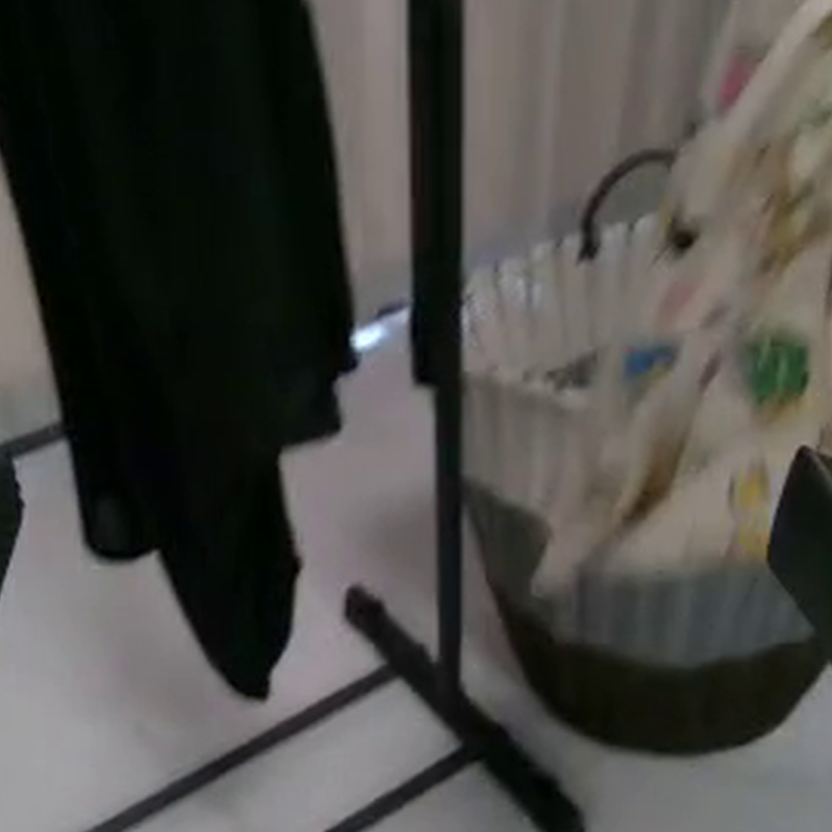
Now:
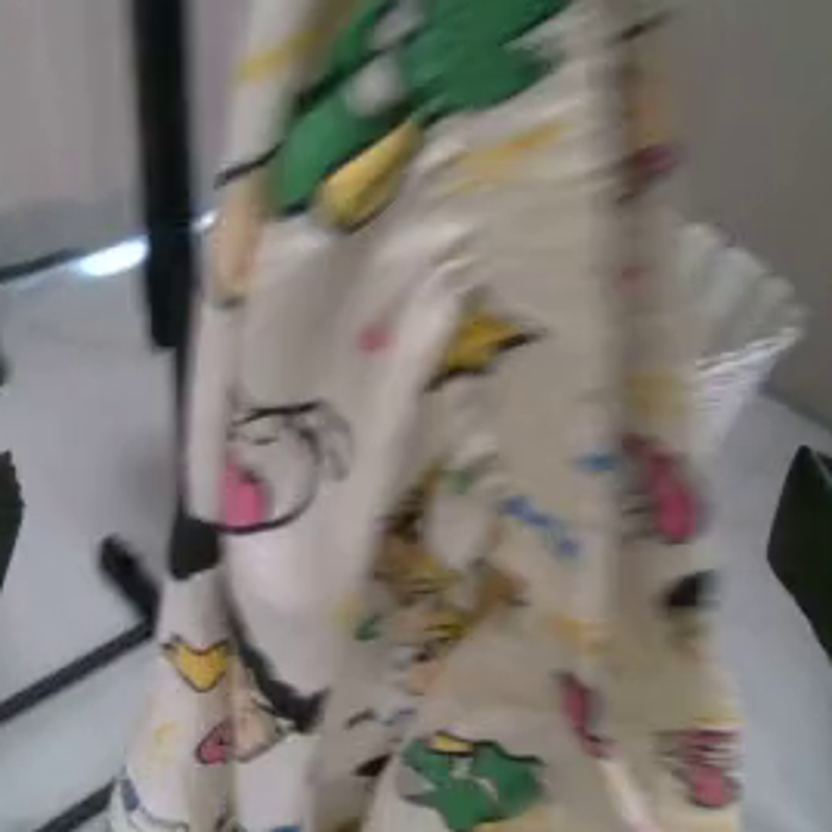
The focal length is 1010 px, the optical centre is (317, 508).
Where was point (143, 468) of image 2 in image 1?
[385, 525]
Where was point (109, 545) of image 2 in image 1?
[355, 593]
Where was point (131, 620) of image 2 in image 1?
[378, 660]
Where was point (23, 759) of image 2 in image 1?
[288, 782]
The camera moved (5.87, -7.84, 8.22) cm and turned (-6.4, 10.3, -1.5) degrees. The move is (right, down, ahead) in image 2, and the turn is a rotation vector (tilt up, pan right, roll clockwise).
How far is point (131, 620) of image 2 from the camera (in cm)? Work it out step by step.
Match in image 1: (378, 660)
Lens distortion: small
Without the rotation = (378, 660) rotated by (6.4, -10.3, 1.5) degrees = (193, 545)
Parallax in y = 545 - 620 = -75 px
Pixels from centre = 545 - 508 = 37 px
Depth = (focal length * move down - pixels from centre * move ahead) / parallax = (1010 * (-7.84) - 37 * 8.22) / (-75) = (-7918.4 - 304.14) / (-75) = -8222.54 / (-75) = 109.6 cm
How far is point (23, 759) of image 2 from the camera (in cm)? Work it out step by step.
Match in image 1: (288, 782)
Lens distortion: small
Without the rotation = (288, 782) rotated by (6.4, -10.3, 1.5) degrees = (100, 665)
Parallax in y = 665 - 759 = -94 px
Pixels from centre = 665 - 508 = 157 px
Depth = (focal length * move down - pixels from centre * move ahead) / parallax = (1010 * (-7.84) - 157 * 8.22) / (-94) = (-7918.4 - 1290.54) / (-94) = -9208.94 / (-94) = 98.0 cm
